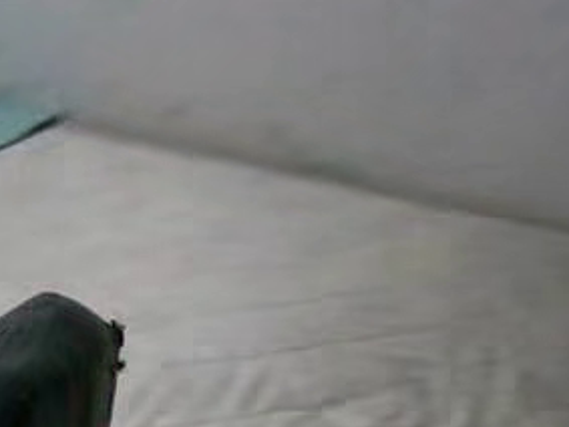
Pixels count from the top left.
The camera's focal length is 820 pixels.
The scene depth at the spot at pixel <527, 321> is 945 millimeters.
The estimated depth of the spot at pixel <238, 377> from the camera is 764 millimeters.
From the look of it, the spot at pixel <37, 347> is 79 millimeters from the camera.
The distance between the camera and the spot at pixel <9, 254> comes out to 939 millimeters.
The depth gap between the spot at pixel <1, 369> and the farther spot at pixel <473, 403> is 700 millimeters.
